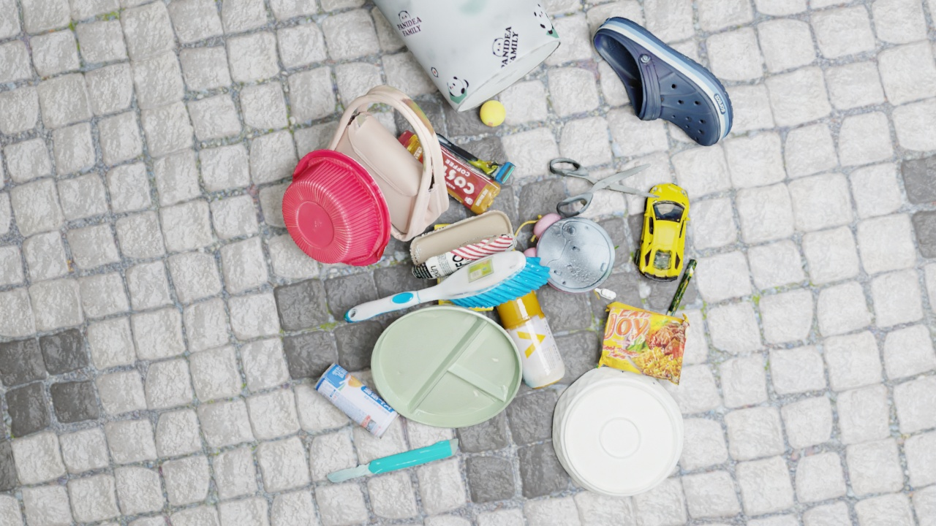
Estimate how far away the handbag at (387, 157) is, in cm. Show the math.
Edge pixels: (353, 100), (439, 217)
True size across the view ≈ 20.9 cm
Size in the image = √((439 − 353)² + (217 − 100)²) = 145 px
Focal length ≈ 670 px
Distance = focal length × true size ÷ size in the image = 670 × 20.9 ÷ 145 = 96.6 cm
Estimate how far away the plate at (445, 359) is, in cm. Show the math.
Edge pixels: (370, 367), (520, 367)
True size across the view ≈ 22.9 cm
Size in the image = 520 − 370 = 150 px
Distance = focal length × true size ÷ size in the image = 670 × 22.9 ÷ 150 = 102.3 cm
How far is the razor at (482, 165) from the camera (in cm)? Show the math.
Edge pixels: (438, 138), (514, 169)
True size across the view ≈ 13.1 cm
Size in the image = √((514 − 438)² + (169 − 138)²) = 82 px
Distance = focal length × true size ÷ size in the image = 670 × 13.1 ÷ 82 = 107.0 cm
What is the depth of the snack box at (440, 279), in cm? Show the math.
Edge pixels: (436, 224), (479, 312)
True size across the view ≈ 15.5 cm
Size in the image = √((479 − 436)² + (312 − 224)²) = 98 px
Distance = focal length × true size ÷ size in the image = 670 × 15.5 ÷ 98 = 106.0 cm
